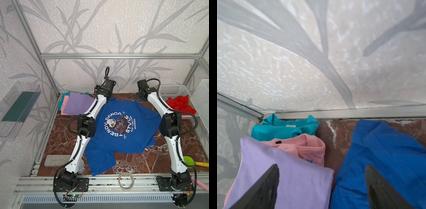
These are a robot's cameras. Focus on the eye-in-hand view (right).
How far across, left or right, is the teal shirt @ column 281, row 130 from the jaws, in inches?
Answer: Left: 4.2 inches
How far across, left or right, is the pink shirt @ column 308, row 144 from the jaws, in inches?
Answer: Left: 1.0 inches
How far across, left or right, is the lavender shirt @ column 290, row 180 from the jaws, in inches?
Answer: Left: 2.0 inches
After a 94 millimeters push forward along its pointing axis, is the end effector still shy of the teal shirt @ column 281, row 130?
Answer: Yes
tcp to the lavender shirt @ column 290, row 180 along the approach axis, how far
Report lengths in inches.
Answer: 2.4 inches
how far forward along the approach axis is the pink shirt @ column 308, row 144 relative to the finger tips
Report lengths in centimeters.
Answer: 12.8 centimeters
